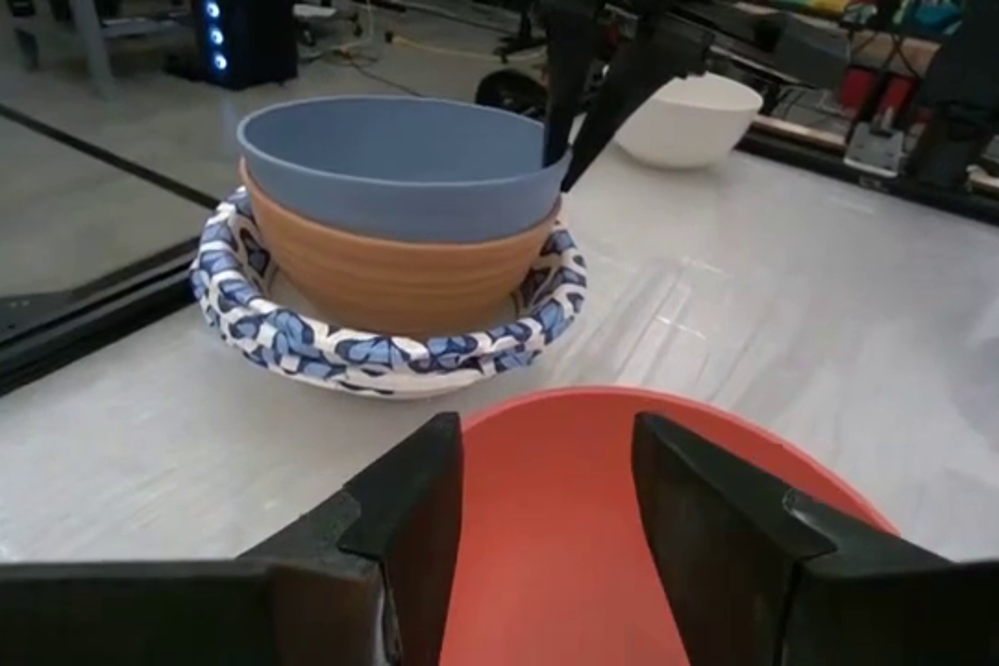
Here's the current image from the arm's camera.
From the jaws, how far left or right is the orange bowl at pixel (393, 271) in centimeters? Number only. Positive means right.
-5.1
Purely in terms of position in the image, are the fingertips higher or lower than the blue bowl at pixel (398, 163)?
lower
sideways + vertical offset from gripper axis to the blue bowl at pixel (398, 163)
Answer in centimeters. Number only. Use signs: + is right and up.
(-6.4, 3.0)
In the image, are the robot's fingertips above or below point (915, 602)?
above
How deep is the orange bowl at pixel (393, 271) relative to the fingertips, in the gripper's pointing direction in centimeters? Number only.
14.2
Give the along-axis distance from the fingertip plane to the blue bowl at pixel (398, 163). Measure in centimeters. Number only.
25.3
